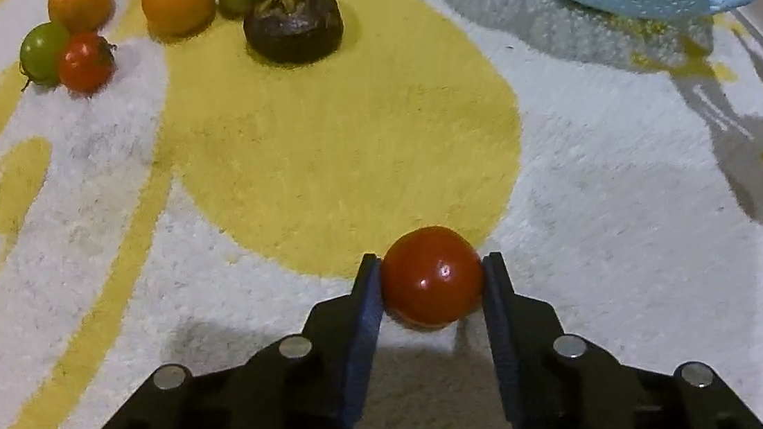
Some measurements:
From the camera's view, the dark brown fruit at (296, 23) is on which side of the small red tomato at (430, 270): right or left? left
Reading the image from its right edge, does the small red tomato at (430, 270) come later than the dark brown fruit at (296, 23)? no
